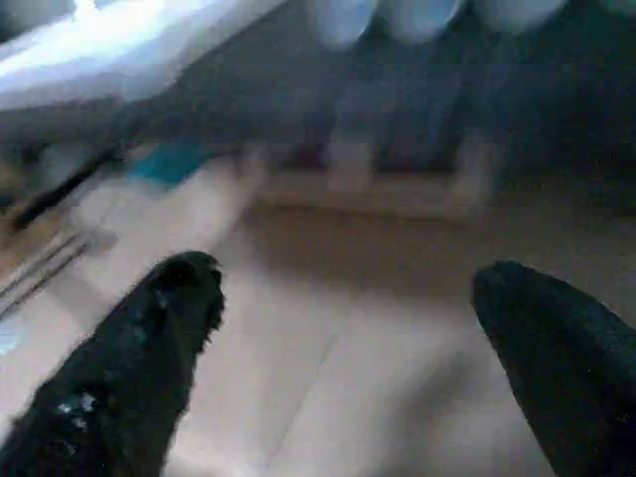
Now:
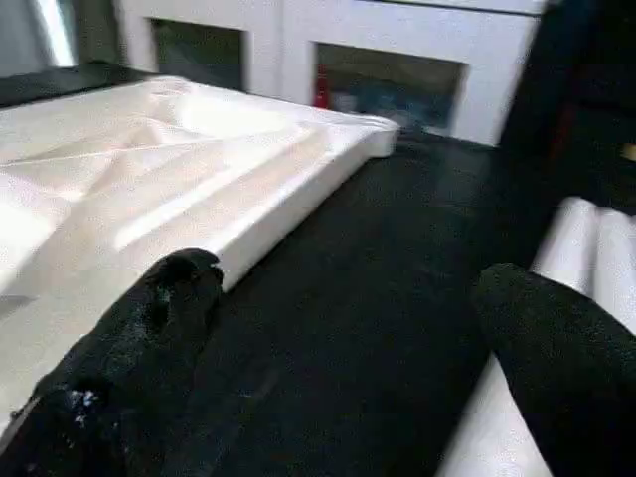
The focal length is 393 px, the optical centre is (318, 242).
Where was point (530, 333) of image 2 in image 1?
on the gripper
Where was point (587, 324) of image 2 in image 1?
on the gripper
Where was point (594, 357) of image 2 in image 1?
on the gripper
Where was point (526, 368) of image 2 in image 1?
on the gripper
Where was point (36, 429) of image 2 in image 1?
on the gripper
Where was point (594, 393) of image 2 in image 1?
on the gripper
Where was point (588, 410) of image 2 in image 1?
on the gripper
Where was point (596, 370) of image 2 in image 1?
on the gripper
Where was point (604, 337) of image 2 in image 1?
on the gripper
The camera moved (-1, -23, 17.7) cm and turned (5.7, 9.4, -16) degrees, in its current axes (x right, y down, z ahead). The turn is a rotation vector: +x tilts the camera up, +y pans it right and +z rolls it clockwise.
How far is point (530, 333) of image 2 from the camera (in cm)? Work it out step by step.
In image 1: it moves with the camera, so can't triangulate
Depth ≈ 7.4 cm
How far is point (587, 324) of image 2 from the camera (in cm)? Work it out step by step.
In image 1: it moves with the camera, so can't triangulate
Depth ≈ 6.5 cm
